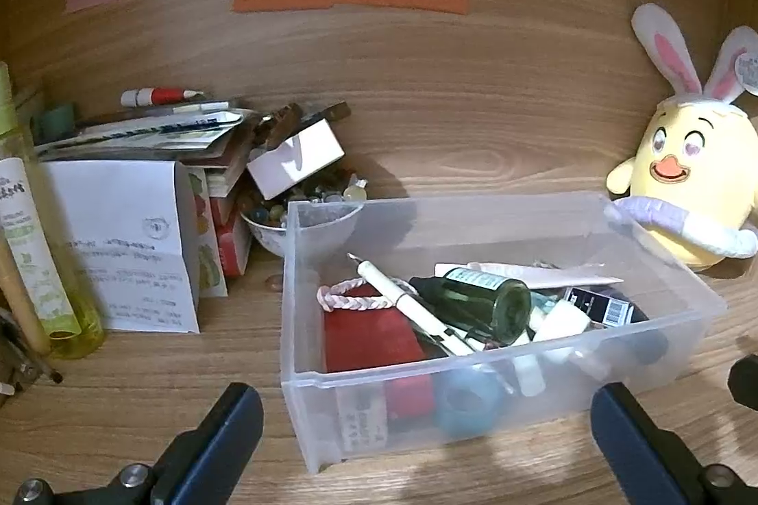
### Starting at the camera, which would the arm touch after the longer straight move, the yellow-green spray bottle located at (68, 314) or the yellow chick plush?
The yellow chick plush

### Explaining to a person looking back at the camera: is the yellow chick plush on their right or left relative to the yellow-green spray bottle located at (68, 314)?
Left

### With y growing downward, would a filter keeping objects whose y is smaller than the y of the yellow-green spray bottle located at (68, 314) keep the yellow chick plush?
Yes

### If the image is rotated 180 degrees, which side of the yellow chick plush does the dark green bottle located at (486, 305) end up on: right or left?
Right

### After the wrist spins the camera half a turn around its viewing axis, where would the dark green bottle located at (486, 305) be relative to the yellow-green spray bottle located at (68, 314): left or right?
Left

